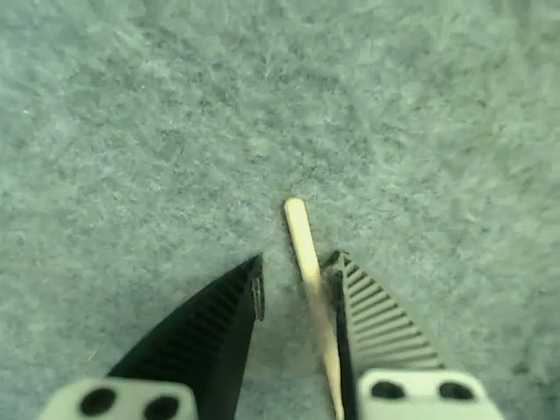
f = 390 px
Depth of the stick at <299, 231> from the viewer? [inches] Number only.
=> 4.4
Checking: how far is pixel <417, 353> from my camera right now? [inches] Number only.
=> 3.3
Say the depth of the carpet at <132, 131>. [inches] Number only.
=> 4.1
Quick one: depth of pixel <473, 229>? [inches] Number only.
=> 4.4
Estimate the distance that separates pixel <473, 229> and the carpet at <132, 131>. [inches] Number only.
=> 3.8
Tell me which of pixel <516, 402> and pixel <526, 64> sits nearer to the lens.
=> pixel <526, 64>
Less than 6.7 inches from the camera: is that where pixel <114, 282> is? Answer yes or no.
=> Yes
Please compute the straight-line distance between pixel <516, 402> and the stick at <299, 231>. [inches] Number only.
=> 4.0
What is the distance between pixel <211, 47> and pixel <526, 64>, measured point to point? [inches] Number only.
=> 2.9
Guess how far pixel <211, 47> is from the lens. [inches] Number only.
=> 3.8
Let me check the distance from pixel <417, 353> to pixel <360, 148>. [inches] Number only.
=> 2.0
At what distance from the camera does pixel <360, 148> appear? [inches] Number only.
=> 4.1
